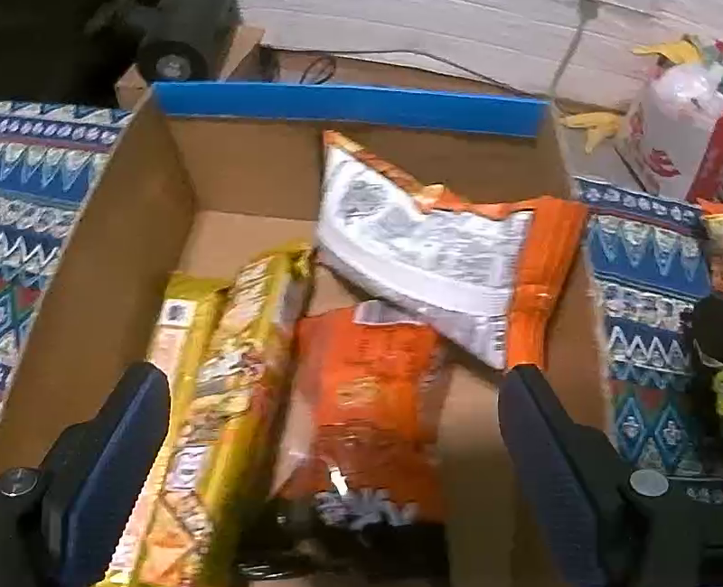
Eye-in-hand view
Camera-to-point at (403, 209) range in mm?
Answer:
Close to 263 millimeters.
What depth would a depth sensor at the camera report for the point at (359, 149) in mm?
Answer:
Roughly 293 millimeters from the viewpoint.
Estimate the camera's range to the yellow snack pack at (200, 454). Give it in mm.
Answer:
Around 238 millimeters.
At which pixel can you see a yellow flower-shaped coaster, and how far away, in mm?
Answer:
No yellow flower-shaped coaster in view, so I can't say.
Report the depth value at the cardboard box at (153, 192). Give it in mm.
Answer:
Looks like 301 millimeters.
